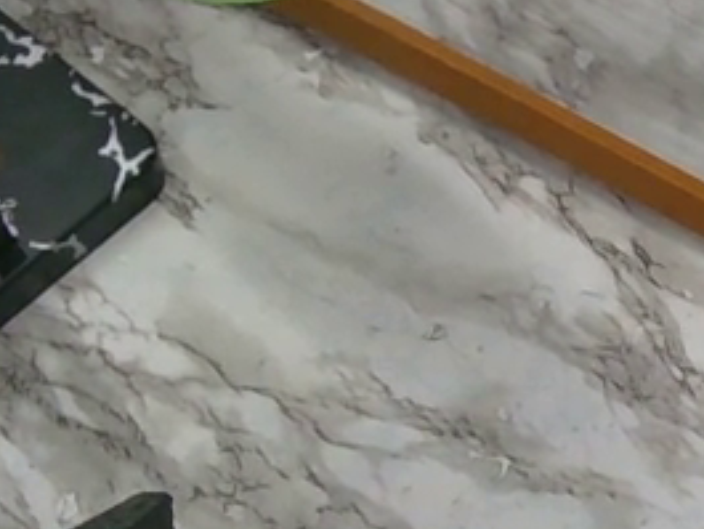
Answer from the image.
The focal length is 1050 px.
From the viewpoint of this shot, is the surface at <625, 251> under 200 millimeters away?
No
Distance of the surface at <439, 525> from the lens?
Around 36.8 centimeters
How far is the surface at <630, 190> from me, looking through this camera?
Around 41.8 centimeters
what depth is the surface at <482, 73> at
Around 42.8 centimeters
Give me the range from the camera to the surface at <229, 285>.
Around 41.4 centimeters
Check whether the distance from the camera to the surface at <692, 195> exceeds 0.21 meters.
Yes
